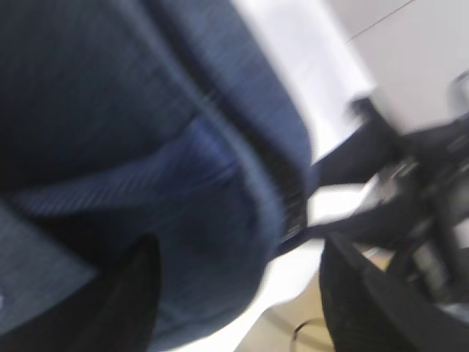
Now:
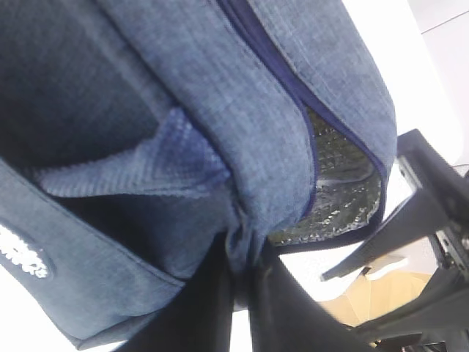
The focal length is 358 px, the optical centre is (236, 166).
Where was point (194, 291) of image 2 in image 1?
on the gripper
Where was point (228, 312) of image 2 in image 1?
on the gripper
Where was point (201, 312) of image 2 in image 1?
on the gripper
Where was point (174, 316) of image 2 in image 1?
on the gripper
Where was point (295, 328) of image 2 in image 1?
on the gripper
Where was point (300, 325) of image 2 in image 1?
on the gripper
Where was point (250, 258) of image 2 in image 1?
on the gripper
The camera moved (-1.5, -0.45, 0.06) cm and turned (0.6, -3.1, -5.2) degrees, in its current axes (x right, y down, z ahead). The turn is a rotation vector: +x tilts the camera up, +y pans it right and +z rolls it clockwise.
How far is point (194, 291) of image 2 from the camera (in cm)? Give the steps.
Match in image 1: it moves with the camera, so can't triangulate
Depth ≈ 8.2 cm
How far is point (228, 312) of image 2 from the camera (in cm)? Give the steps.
Match in image 1: it moves with the camera, so can't triangulate
Depth ≈ 7.4 cm
